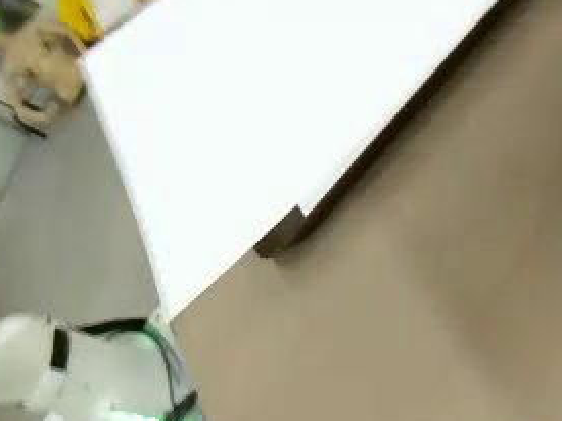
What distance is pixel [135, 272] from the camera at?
2.835 m.
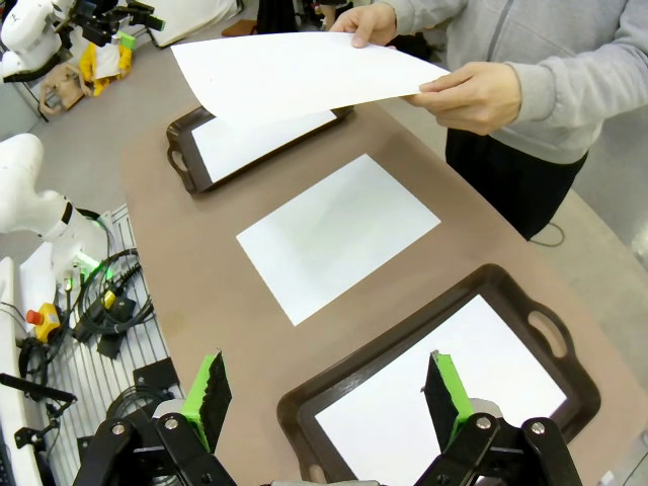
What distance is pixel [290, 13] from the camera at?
2.575 m.
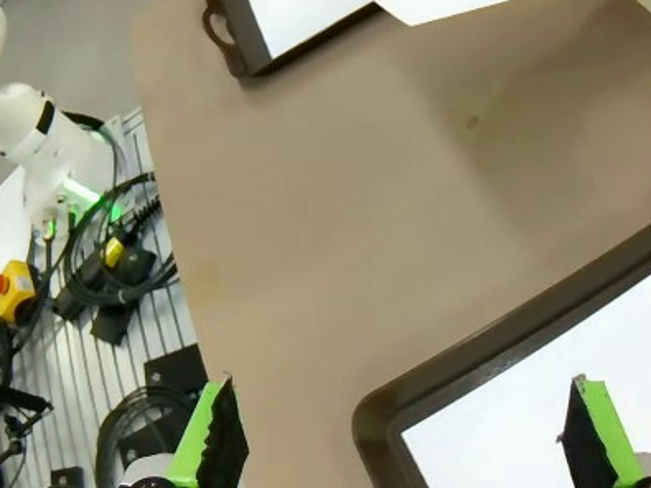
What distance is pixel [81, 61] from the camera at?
2.800 m.
